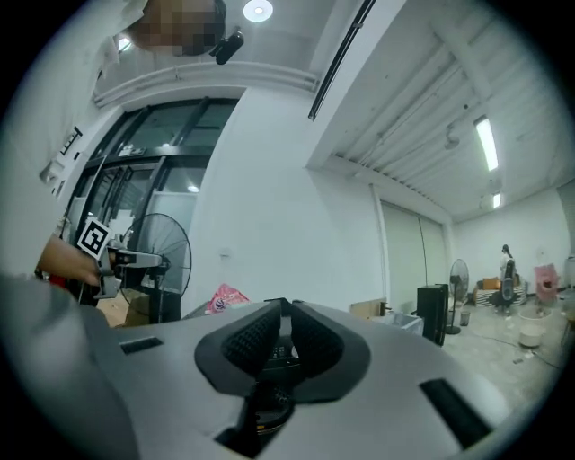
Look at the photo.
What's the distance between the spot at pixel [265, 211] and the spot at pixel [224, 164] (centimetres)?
roughly 78.3 centimetres
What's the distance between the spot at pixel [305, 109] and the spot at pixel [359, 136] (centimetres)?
roughly 148.4 centimetres
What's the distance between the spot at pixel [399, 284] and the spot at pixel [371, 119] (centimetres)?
roughly 265.8 centimetres
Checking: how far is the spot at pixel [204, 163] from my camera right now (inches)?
69.6 inches, roughly.
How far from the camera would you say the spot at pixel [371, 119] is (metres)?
I'd say 1.199 metres.
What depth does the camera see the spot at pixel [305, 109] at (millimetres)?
It's roughly 2150 millimetres from the lens.
